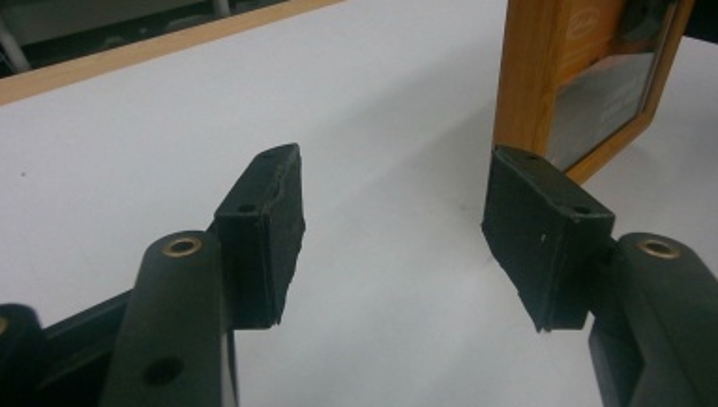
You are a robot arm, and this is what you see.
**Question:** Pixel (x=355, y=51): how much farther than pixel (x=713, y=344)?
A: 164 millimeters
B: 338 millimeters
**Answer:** B

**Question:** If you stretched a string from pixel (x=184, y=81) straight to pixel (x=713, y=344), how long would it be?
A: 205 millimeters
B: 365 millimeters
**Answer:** B

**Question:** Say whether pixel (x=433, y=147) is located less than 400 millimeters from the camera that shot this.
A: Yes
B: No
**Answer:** A

